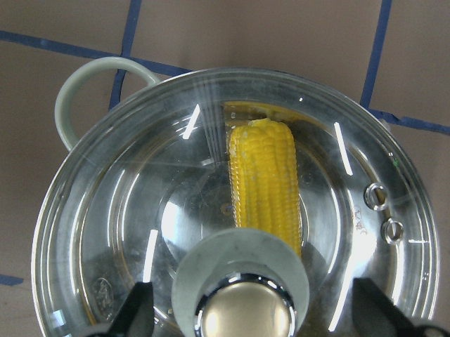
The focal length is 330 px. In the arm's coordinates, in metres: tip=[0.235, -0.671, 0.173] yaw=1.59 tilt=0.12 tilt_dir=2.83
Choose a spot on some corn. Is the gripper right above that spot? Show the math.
Corn: at (264, 182)
Going straight down, the gripper lands at: (250, 286)
Error right in the picture ≈ 0.019 m
Error up in the picture ≈ 0.047 m
Picture right, in the arm's axes = (cos(yaw), sin(yaw)) = (cos(1.59), sin(1.59)) = (-0.019, 1.000)
Picture up, in the arm's axes = (-sin(yaw), cos(yaw)) = (-1.000, -0.019)
Move = error right · picture right + error up · picture up = 0.019 · (-0.019, 1.000) + 0.047 · (-1.000, -0.019) = (-0.047, 0.018) m
New position = tip + move = (0.235, -0.671) + (-0.047, 0.018) = (0.188, -0.653) m
Length of the move = √((-0.047)² + 0.018²) = 0.050 m
Lined up (within 0.02 m)? 0.050 ≥ 0.02, so no
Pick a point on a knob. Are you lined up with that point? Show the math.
Knob: at (243, 280)
Going straight down, the gripper lands at: (250, 286)
Error right in the picture ≈ -0.005 m
Error up in the picture ≈ 0.011 m
Picture right, in the arm's axes = (cos(yaw), sin(yaw)) = (cos(1.59), sin(1.59)) = (-0.019, 1.000)
Picture up, in the arm's axes = (-sin(yaw), cos(yaw)) = (-1.000, -0.019)
Move = error right · picture right + error up · picture up = -0.005 · (-0.019, 1.000) + 0.011 · (-1.000, -0.019) = (-0.011, -0.005) m
New position = tip + move = (0.235, -0.671) + (-0.011, -0.005) = (0.224, -0.676) m
Length of the move = √((-0.011)² + (-0.005)²) = 0.012 m
Lined up (within 0.02 m)? 0.012 < 0.02, so yes
